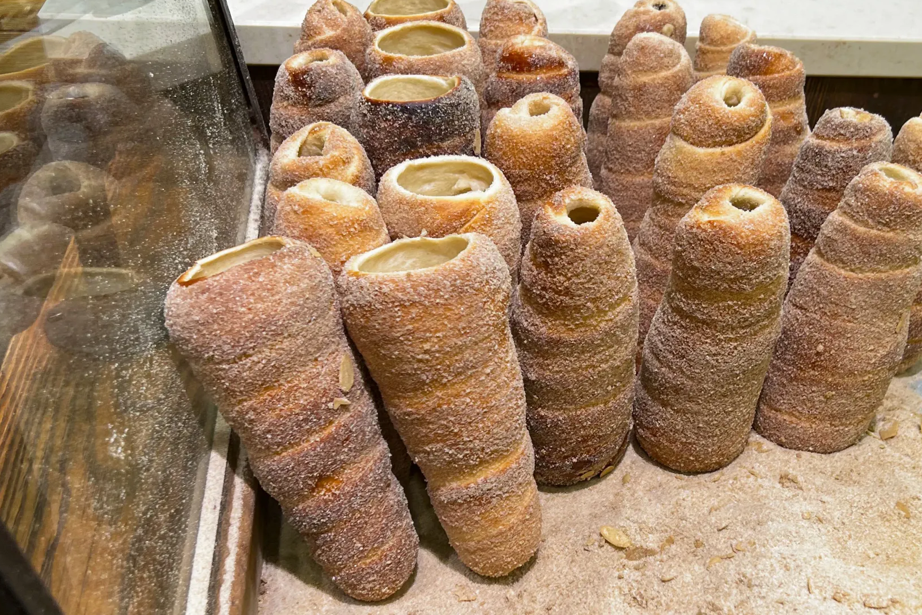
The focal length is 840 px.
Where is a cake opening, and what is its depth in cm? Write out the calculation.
Position in the image: (409, 254)
Edge pixels: (347, 268), (468, 242)
Size in pixels = sqrt((468 - 347)^2 + (268 - 242)^2) = 124 px
Real size ≈ 6.3 cm
Distance from the camera = focal length * real size / size in pixels = 840 * 6.3 / 124 = 42.7 cm
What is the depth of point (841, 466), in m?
0.572
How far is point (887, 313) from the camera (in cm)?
52.2
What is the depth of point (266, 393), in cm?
40.6
